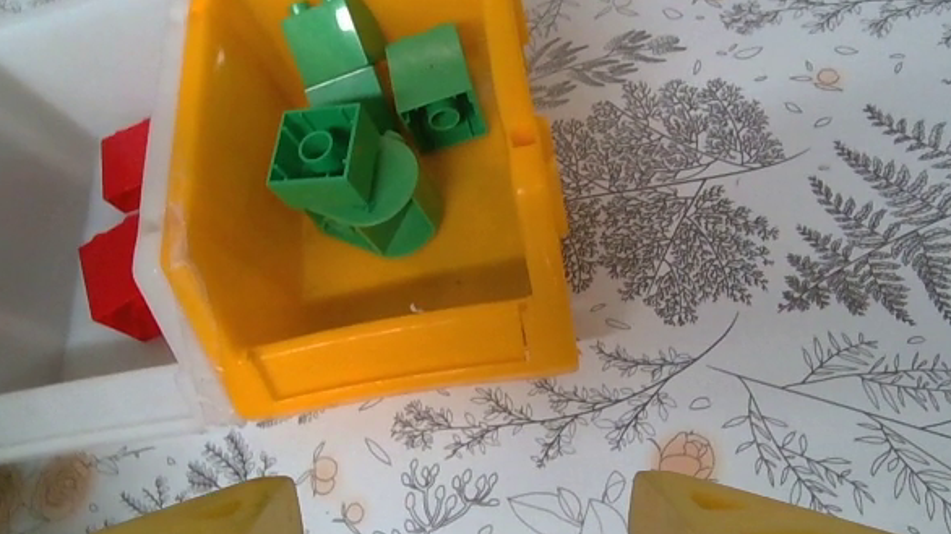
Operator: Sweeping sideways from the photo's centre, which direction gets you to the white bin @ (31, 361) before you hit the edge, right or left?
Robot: left
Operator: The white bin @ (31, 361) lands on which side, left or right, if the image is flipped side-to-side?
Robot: right
